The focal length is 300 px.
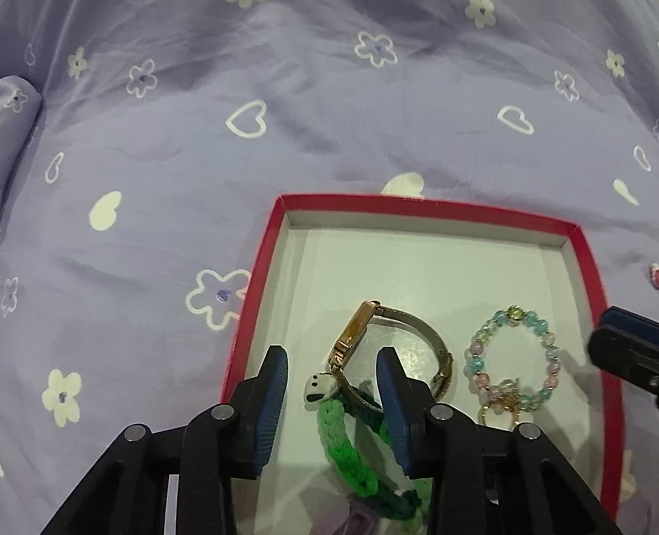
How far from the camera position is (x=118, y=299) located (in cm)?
16.6

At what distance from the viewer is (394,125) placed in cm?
22.1

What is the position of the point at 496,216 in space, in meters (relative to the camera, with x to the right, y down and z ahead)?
(0.108, -0.034, 0.173)

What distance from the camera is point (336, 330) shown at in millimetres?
161

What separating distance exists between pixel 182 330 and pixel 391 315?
11.8 centimetres

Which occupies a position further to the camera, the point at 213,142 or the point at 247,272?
the point at 213,142

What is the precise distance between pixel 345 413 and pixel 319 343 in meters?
0.04

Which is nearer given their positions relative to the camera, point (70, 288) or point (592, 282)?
point (592, 282)

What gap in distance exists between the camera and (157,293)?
0.17m

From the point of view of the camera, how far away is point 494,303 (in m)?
0.16

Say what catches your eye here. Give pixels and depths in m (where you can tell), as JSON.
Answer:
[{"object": "pastel bead bracelet", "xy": [512, 358]}, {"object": "green braided bracelet", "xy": [345, 439]}, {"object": "red box", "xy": [588, 270], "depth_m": 0.146}, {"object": "gold watch", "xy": [363, 329], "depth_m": 0.146}]

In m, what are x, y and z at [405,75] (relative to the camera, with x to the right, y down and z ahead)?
(0.069, -0.178, 0.233)

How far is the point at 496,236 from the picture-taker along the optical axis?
18.4 centimetres

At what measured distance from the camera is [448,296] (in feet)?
0.55

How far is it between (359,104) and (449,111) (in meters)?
0.08

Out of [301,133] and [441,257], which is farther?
[301,133]

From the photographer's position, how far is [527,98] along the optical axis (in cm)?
22.9

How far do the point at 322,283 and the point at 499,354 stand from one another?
112 mm
